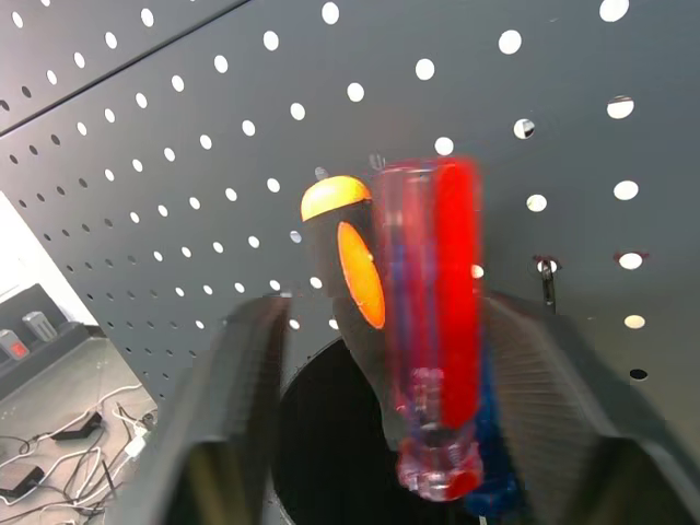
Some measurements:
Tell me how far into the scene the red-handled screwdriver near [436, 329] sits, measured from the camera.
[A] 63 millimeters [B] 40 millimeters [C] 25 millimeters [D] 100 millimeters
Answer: D
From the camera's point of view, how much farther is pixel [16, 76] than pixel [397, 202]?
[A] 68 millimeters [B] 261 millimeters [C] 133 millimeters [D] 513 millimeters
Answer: C
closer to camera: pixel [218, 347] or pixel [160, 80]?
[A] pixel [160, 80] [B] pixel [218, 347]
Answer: B
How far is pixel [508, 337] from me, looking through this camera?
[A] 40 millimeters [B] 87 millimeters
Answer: B
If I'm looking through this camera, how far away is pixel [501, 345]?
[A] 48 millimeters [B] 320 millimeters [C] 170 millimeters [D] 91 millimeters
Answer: D
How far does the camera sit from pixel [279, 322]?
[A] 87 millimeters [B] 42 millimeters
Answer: A
